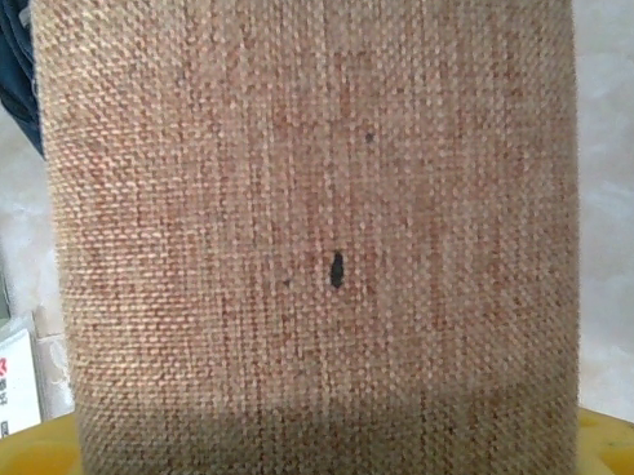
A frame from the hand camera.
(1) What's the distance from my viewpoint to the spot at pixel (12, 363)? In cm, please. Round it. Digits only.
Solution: 31
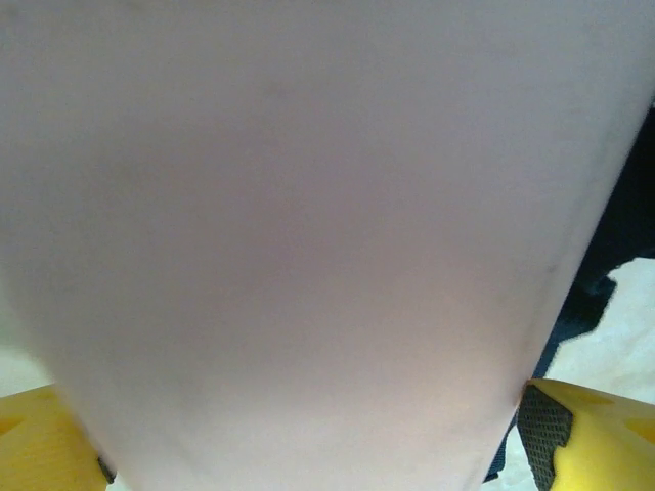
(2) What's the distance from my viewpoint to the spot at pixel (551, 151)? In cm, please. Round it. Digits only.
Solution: 7
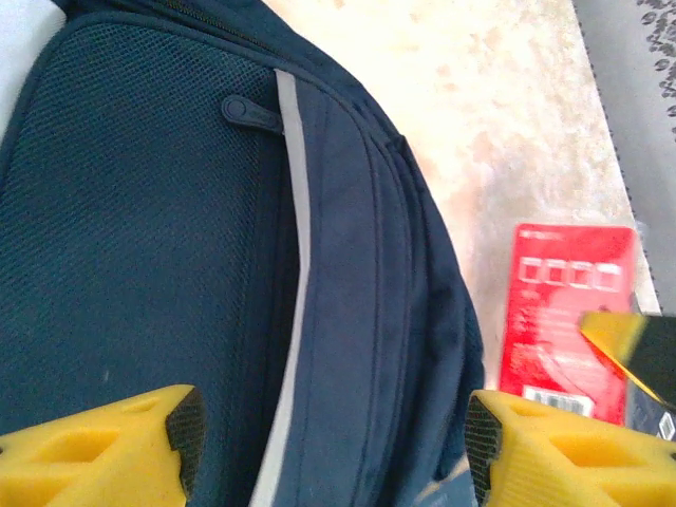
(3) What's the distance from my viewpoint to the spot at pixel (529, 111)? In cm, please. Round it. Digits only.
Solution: 43
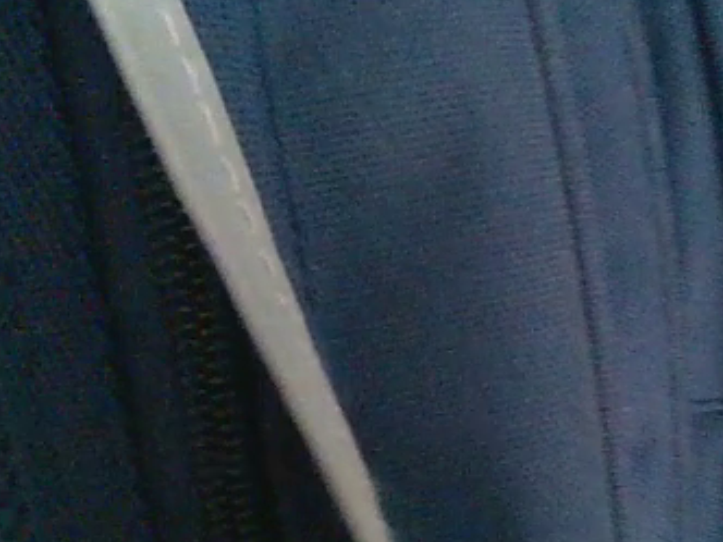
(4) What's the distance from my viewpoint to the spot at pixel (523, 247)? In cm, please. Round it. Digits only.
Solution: 10
